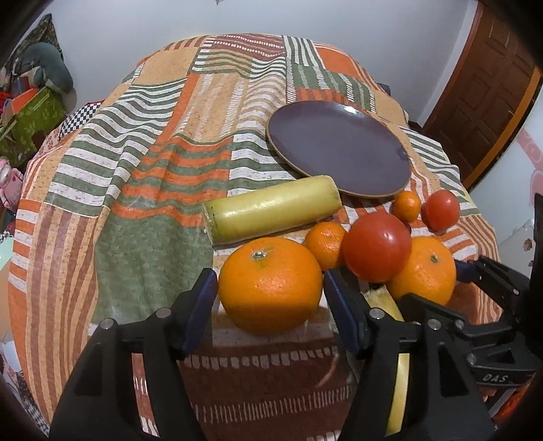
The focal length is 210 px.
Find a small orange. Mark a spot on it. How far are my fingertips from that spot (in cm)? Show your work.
Where the fingertips would meet: at (271, 273), depth ≈ 13.1 cm
Small orange: at (323, 243), depth ≈ 15.1 cm
Forward = object depth − fingertip depth = 15.1 − 13.1 = 2.0 cm
Right of the fingertips ≈ 3.9 cm
Down from the fingertips ≈ -1.7 cm
Distance = √(forward² + right² + down²) = √(2.0² + 3.9² + (-1.7)²) = 4.7 cm
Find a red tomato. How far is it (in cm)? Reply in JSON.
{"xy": [376, 248], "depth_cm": 11.8}
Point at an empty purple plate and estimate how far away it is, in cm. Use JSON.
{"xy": [339, 149], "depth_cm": 25.1}
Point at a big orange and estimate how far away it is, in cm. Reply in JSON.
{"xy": [270, 285], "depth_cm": 9.7}
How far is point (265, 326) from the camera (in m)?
0.10
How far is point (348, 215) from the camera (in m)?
0.20
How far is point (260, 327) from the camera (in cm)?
9.9
